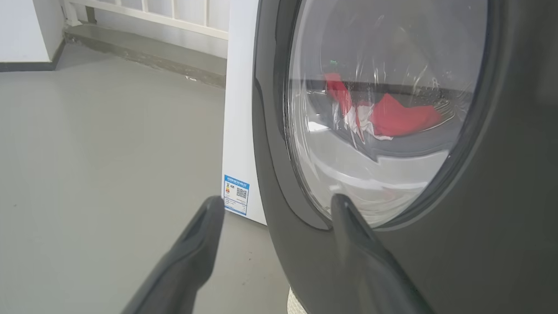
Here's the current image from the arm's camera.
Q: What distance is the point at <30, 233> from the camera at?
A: 22.6 inches
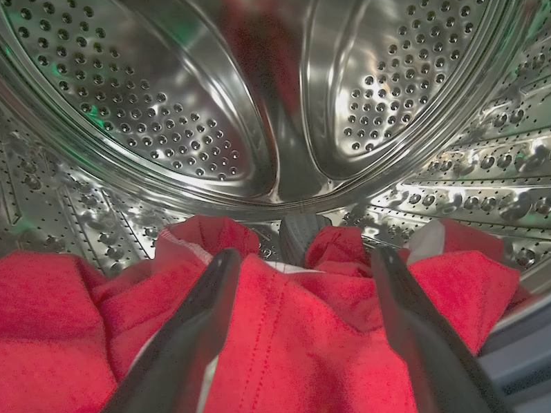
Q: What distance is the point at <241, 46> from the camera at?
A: 12.7 inches
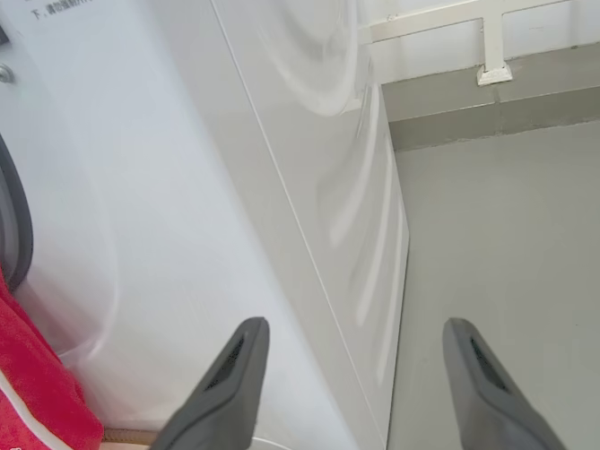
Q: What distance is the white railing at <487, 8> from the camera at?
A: 38.4 inches
